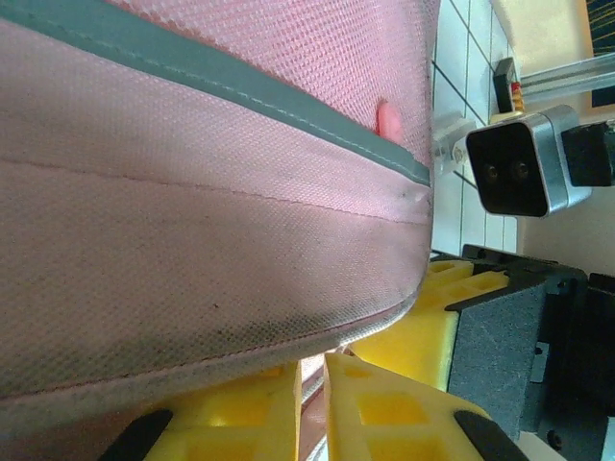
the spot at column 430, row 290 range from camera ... 0.149m
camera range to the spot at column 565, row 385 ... 0.143m
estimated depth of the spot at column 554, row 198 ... 0.152m
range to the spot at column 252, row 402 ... 0.067m
